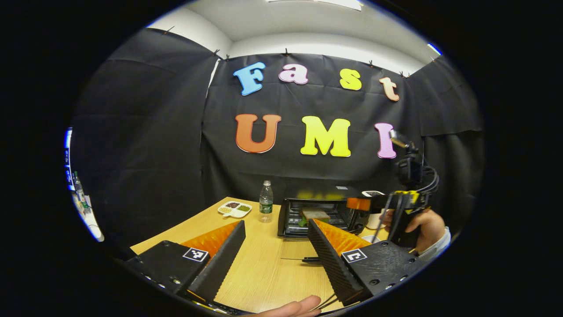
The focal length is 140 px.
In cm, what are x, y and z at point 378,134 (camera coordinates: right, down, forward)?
(69.1, -21.7, 78.4)

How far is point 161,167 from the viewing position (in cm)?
58.1

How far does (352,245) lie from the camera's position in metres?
0.08

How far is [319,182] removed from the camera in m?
0.85

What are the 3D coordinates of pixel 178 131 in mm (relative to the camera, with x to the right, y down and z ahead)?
(-599, -204, 665)

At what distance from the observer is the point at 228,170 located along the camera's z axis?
92.2 cm

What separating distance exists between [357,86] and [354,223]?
102.9cm

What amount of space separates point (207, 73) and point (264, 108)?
1.821 ft

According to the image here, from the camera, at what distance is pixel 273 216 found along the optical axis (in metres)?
0.62

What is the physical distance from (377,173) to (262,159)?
791 millimetres

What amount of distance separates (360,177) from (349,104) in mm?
575

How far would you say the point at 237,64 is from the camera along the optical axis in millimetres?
877

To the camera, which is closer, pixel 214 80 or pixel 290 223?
pixel 290 223

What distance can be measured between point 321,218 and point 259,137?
0.66 metres

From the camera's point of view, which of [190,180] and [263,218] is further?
[190,180]

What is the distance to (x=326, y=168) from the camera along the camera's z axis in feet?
2.76

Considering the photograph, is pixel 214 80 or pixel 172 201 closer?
pixel 172 201

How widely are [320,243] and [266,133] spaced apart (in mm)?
851

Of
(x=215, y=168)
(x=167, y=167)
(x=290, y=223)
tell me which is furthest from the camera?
(x=215, y=168)

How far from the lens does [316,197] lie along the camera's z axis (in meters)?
0.44

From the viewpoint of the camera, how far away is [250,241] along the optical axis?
40.9cm

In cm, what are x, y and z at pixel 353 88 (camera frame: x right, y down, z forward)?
(55.1, -61.5, 81.0)

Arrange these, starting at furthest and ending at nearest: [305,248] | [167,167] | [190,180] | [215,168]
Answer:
[215,168] > [190,180] > [167,167] > [305,248]
